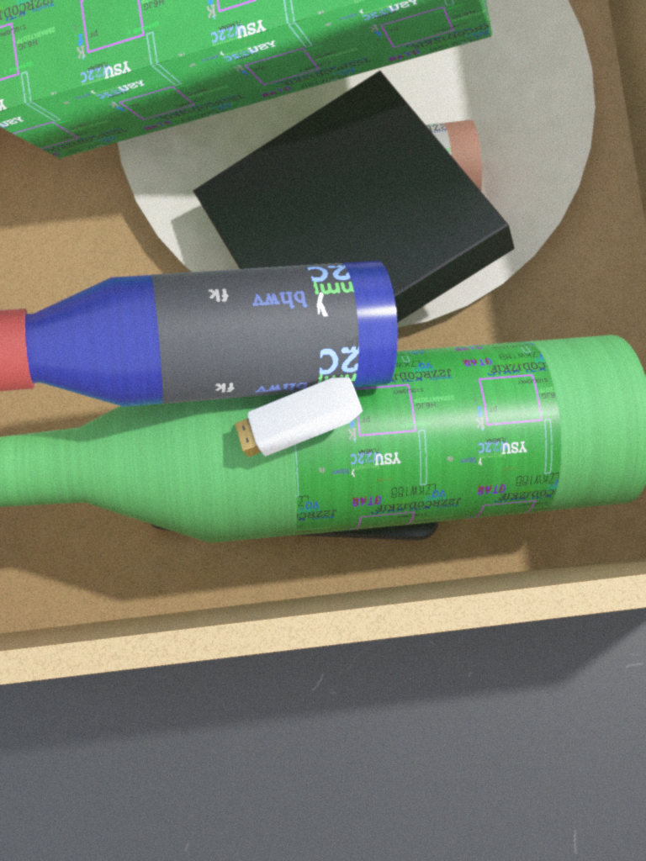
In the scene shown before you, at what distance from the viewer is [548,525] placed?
1.769 ft

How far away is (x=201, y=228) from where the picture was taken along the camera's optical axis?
1.793 ft

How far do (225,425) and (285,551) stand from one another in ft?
0.493

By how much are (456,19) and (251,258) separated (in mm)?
139

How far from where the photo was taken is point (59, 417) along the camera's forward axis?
548 mm

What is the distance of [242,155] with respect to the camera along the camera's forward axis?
0.563 metres

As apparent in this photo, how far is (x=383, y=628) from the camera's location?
319mm

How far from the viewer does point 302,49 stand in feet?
1.422

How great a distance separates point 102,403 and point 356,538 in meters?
0.154

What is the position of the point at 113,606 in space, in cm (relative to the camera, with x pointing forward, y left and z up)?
(53.5, 10.9, -9.2)

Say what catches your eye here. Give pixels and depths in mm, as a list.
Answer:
- box (359, 198): 477 mm
- bottle (208, 335): 369 mm

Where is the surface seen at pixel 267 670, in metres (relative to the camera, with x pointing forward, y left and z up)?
(0.533, 0.029, -0.125)

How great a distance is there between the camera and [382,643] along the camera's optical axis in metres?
0.534

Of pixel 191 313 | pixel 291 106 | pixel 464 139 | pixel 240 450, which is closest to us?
pixel 191 313

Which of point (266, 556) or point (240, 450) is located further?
point (266, 556)

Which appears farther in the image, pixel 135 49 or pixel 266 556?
pixel 266 556

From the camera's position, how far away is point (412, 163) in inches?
18.76

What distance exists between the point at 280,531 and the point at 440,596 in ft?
0.352
